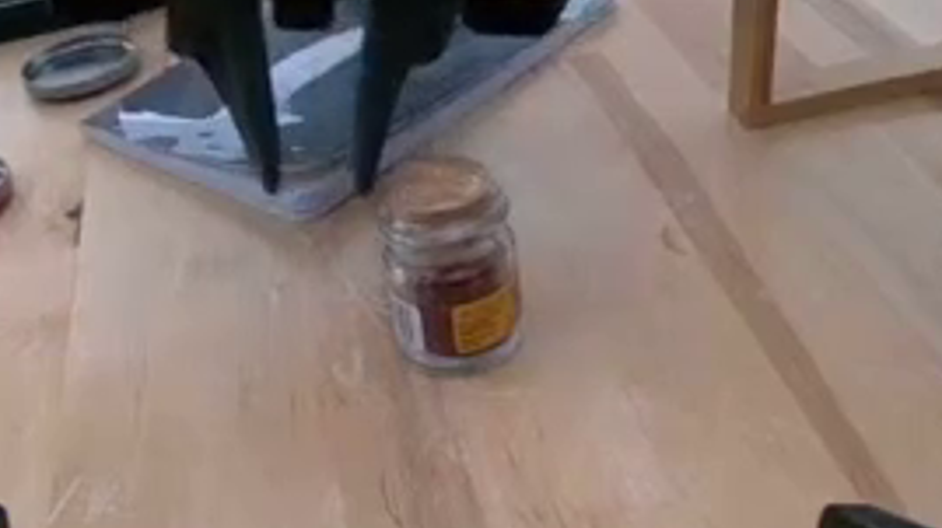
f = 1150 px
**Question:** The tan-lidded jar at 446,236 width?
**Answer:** 0.04 m.

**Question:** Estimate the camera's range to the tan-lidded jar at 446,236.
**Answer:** 0.33 m.

